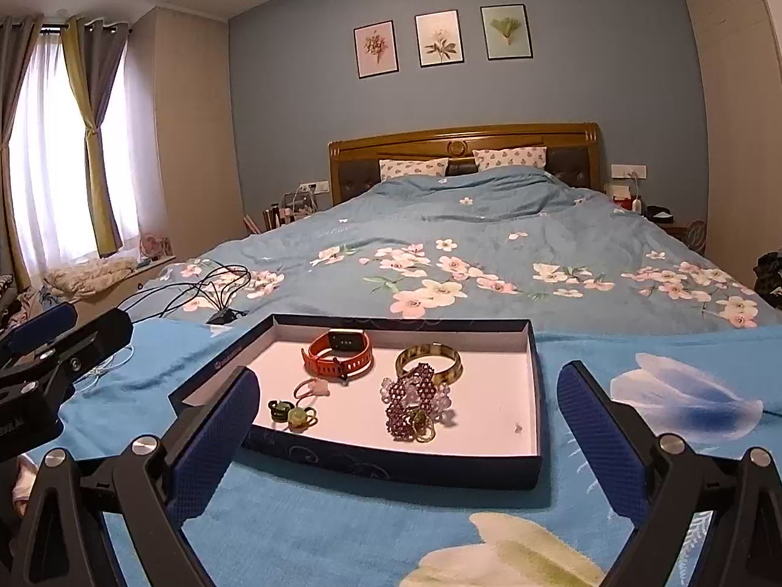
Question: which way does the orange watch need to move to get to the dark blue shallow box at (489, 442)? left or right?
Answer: right

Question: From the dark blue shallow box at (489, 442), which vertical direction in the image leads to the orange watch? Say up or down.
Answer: up

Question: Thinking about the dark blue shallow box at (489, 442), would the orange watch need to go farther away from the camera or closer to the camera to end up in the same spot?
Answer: closer

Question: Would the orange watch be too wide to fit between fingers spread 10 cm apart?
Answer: no

